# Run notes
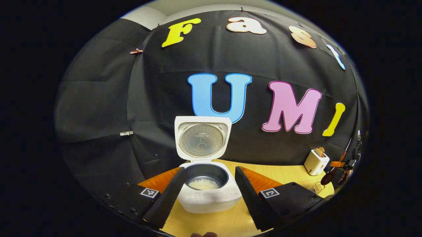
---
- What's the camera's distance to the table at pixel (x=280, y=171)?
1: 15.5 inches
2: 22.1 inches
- 2
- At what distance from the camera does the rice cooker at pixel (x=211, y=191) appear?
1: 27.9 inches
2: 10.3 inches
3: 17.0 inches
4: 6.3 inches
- 2
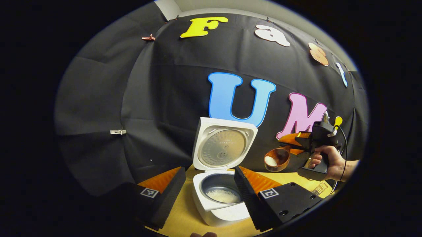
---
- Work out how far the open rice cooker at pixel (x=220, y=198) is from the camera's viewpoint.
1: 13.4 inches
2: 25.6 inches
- 1
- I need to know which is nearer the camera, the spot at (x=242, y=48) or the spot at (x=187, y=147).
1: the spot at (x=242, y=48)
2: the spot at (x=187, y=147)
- 1
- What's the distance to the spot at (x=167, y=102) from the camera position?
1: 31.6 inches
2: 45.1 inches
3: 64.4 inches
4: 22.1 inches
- 4
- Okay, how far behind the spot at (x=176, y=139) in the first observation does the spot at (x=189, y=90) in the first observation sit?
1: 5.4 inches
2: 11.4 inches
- 1
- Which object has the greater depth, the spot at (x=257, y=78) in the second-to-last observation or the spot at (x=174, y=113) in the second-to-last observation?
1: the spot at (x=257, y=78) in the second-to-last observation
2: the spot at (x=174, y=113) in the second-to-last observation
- 2
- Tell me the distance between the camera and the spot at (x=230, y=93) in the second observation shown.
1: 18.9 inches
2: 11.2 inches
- 1
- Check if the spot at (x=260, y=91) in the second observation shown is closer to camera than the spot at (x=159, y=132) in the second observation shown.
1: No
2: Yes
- 2
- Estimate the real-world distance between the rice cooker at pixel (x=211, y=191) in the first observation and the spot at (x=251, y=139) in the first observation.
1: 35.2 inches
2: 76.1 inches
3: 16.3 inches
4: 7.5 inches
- 3
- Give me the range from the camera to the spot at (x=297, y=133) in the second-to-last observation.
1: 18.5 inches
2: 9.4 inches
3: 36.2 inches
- 1
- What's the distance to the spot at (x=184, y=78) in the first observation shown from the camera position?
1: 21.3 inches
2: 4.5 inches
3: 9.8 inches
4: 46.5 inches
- 1
